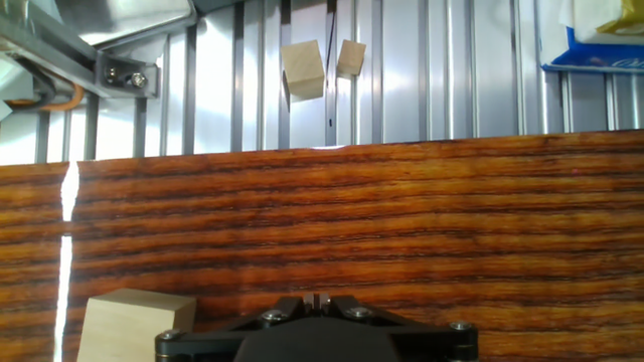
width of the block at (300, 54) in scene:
3.0 centimetres
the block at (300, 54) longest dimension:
4.7 centimetres
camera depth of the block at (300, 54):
36.2 centimetres
